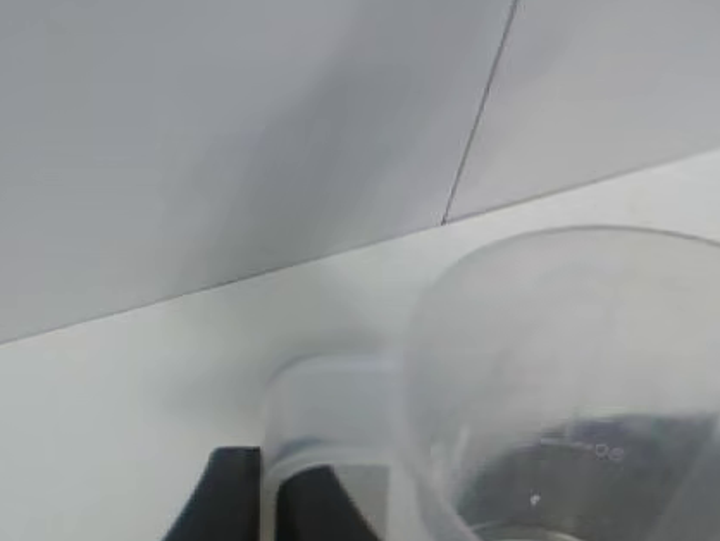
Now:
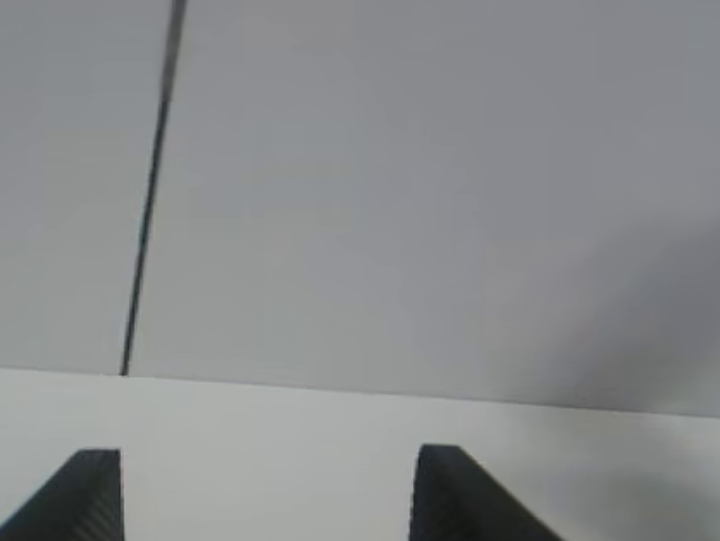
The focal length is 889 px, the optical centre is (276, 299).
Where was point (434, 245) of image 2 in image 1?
[7, 199]
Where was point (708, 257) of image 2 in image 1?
[309, 113]
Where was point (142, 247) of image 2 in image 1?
out of view
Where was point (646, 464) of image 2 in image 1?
[307, 325]
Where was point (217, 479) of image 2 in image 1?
out of view
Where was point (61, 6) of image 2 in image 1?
out of view
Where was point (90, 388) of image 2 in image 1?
out of view
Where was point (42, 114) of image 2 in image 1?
out of view
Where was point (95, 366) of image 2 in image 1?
out of view
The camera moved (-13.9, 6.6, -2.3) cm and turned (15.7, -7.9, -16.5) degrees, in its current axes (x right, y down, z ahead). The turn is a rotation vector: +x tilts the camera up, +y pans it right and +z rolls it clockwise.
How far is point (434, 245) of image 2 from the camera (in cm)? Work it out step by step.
Match in image 1: (7, 199)
Lens distortion: small
With the camera's turn undone = (7, 199) rotated by (-15.7, 7.9, 16.5) degrees = (139, 387)
Shift in x = 139 - 434 = -295 px
Pixels from centre = 139 - 276 = -137 px
Depth = (focal length × move right - pixels from centre × move ahead) / shift = (889 × (-13.9) - (-137) × (-2.3)) / (-295) = (-12357.1 - 315.1) / (-295) = -12672.2 / (-295) = 43.0 cm
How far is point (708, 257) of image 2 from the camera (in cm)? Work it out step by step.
Match in image 1: (309, 113)
Lens distortion: small
With the camera's turn undone = (309, 113) rotated by (-15.7, 7.9, 16.5) degrees = (447, 390)
Shift in x = 447 - 708 = -261 px
Pixels from centre = 447 - 276 = 171 px
Depth = (focal length × move right - pixels from centre × move ahead) / shift = (889 × (-13.9) - 171 × (-2.3)) / (-261) = (-12357.1 - (-393.3)) / (-261) = -11963.8 / (-261) = 45.8 cm
